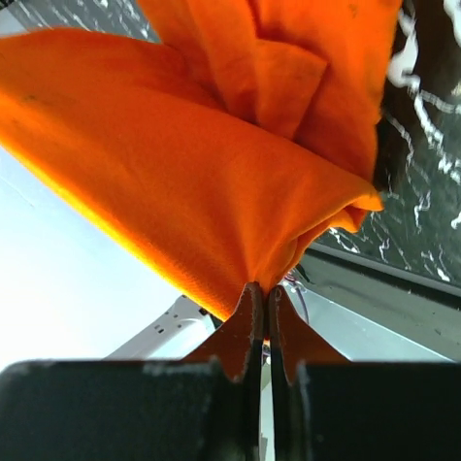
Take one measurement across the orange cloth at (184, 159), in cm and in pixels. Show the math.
Physical span ≈ 18.5 cm
Edges: (19, 159), (375, 159)
Span in the image = 375 − 19 = 356 px
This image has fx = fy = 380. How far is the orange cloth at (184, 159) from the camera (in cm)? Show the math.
Distance from the camera = focal length × physical span ÷ span in the image = 380 × 18.5 ÷ 356 = 19.7 cm
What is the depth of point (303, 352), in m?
0.078
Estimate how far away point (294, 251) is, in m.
0.156
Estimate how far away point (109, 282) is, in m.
0.827
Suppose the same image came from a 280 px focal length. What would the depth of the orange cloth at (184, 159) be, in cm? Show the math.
Distance from the camera = focal length × physical span ÷ span in the image = 280 × 18.5 ÷ 356 = 14.6 cm
